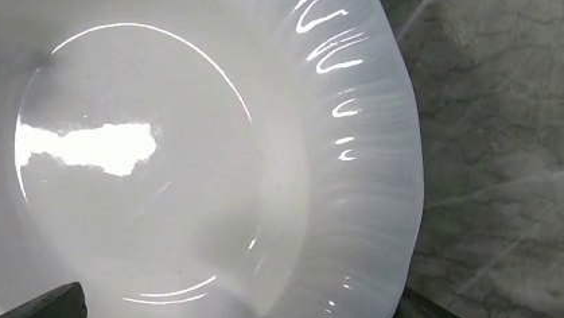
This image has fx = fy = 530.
To put the white plate at column 189, row 140 at the image centre by sliding the object itself, should it move right or left?
(1) right
(2) left
Answer: (1) right
To shove the white plate at column 189, row 140 toward the middle of the image, which side of it do you press on, left or right?
(1) left
(2) right
Answer: (1) left
